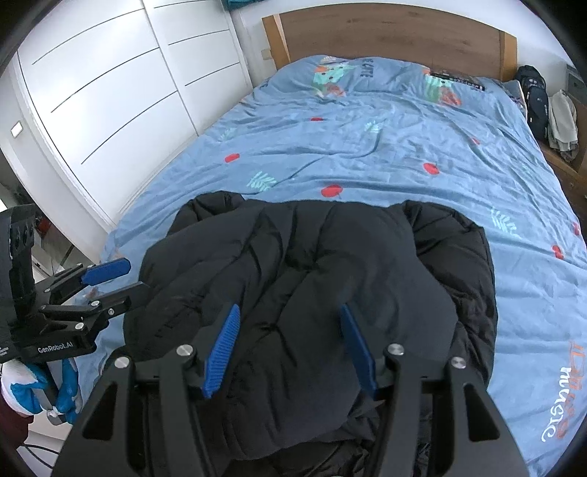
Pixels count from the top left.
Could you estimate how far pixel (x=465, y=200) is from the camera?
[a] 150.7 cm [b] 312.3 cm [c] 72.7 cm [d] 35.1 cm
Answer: d
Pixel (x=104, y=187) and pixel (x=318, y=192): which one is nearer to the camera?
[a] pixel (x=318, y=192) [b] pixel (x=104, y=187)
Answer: a
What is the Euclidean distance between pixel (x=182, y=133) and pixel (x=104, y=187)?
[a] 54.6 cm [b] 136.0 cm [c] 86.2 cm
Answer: a
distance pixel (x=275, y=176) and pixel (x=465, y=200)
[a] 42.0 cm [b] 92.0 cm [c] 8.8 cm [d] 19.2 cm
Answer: a
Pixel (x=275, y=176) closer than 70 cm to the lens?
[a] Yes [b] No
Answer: a
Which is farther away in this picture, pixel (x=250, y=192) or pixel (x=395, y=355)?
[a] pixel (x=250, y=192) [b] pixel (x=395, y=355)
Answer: a
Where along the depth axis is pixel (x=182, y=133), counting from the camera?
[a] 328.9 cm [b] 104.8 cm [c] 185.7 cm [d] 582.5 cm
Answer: b
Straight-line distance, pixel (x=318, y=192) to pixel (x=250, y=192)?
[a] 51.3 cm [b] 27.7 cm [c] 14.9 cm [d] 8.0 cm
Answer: c
